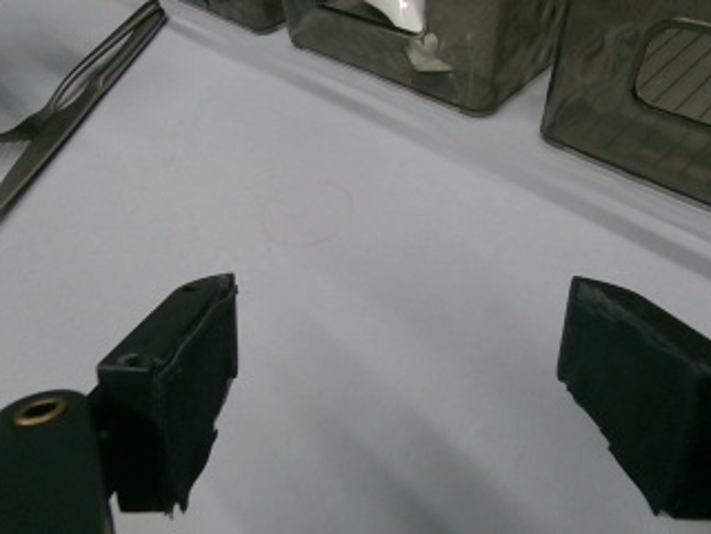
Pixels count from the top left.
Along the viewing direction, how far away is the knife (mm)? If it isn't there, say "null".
approx. 249 millimetres

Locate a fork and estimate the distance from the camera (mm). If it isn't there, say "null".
(45,110), 285 millimetres

